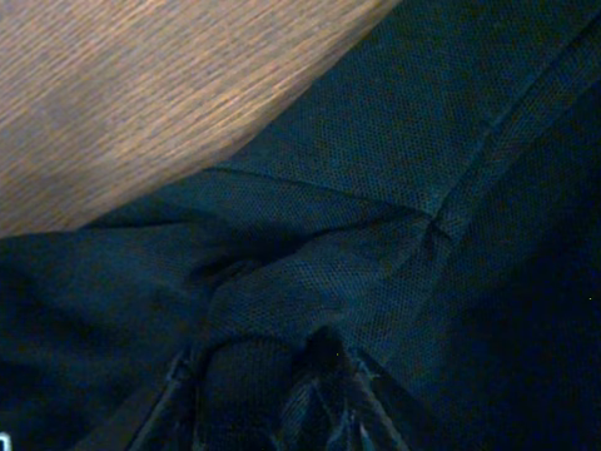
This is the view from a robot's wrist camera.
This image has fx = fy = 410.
L/R of the shirt at (347, 238) w.r.t. gripper - Right
Image-frame vertical shift to point the gripper at the shirt at (347, 238) - Up
